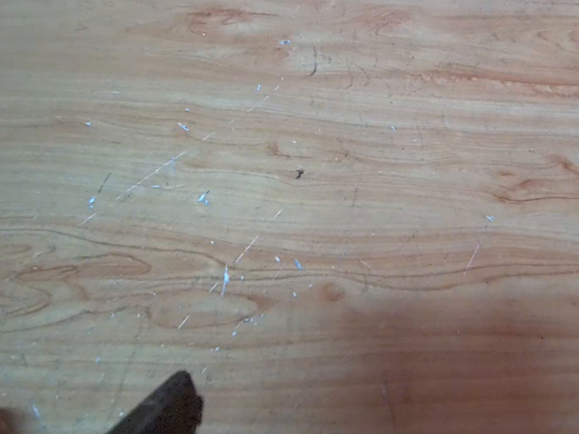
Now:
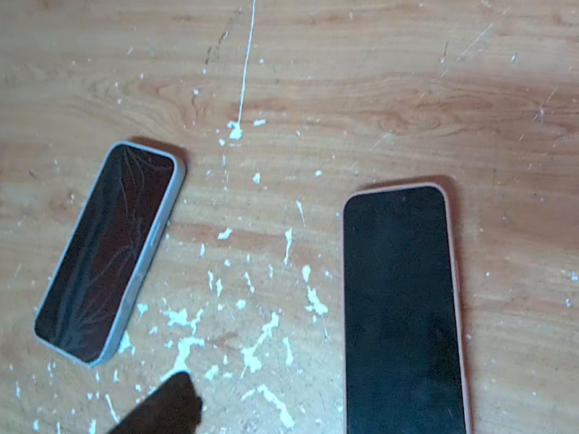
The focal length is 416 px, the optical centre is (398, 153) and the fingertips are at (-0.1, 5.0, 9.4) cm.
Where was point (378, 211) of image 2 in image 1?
out of view
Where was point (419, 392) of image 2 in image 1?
out of view
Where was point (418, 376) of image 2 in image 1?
out of view
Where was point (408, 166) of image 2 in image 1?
out of view
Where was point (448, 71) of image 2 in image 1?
[95, 215]
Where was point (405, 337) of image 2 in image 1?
out of view
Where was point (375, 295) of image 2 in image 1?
out of view
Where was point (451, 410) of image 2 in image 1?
out of view
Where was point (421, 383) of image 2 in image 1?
out of view
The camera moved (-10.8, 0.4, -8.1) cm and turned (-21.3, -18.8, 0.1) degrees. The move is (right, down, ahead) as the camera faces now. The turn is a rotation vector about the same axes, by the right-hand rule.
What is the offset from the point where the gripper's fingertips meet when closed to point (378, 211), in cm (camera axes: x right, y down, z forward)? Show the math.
In image 1: out of view, so can't triangulate
Estimated depth ≈ 27.7 cm
Right of the camera ≈ -1.4 cm
Down from the camera ≈ 3.6 cm
Offset = (right, down, depth) − fingertips = (-1.4, 3.6, 27.7) − (-0.1, 5.0, 9.4) = (-1.3, -1.4, 18.3) cm
Would the fingertips close on that exact spot? no
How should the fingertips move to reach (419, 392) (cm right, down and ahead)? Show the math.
In image 1: out of view, so can't triangulate
Estimated depth ≈ 24.0 cm
Right of the camera ≈ 1.2 cm
Down from the camera ≈ 12.9 cm
Offset = (right, down, depth) − fingertips = (1.2, 12.9, 24.0) − (-0.1, 5.0, 9.4) = (1.3, 7.9, 14.6) cm
Would the fingertips close on that exact spot? no
